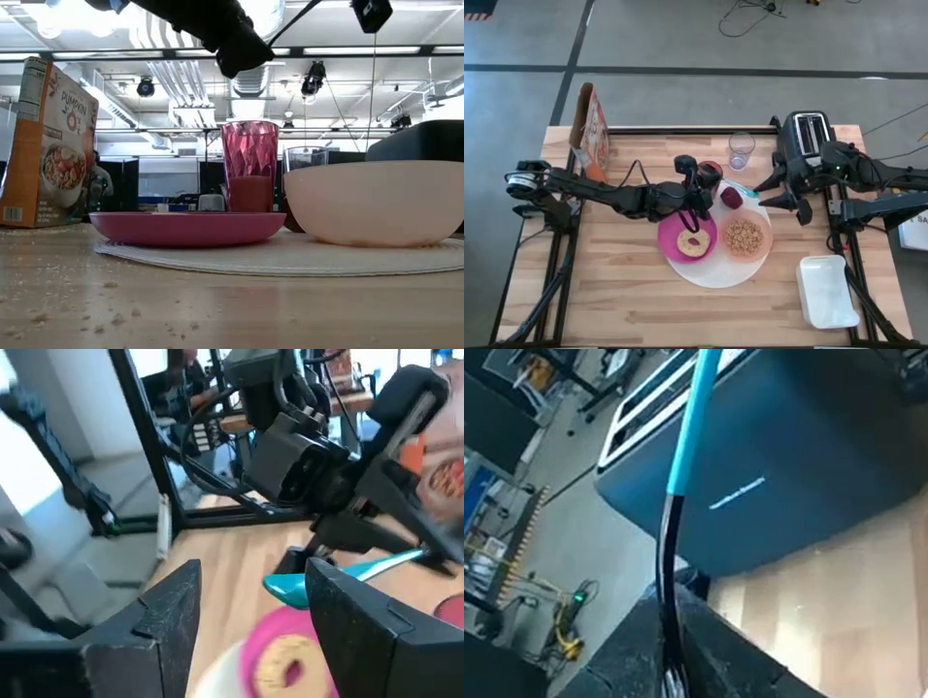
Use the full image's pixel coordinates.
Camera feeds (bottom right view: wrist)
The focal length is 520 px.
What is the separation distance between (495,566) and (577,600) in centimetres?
112.5

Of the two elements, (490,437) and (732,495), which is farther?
(490,437)

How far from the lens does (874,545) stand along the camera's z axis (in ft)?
1.396

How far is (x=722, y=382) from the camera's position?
1.169ft

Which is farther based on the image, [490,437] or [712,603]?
[490,437]

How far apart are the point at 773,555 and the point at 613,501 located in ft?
0.496

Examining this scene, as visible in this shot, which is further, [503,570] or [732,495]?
[503,570]

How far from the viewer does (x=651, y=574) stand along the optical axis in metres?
2.436

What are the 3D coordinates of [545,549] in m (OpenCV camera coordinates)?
(-1.128, 0.199, 3.783)

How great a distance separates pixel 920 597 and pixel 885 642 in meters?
0.038

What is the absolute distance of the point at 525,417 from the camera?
5251mm

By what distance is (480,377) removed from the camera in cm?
492.0

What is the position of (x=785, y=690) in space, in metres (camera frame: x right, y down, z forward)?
(0.011, 0.022, 0.070)

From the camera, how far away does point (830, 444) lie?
375mm

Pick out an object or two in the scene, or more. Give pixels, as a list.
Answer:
- teal spoon (706,369)

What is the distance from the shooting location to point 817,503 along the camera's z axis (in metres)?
0.418

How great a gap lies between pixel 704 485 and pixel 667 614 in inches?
12.84

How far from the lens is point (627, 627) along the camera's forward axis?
9.1 cm
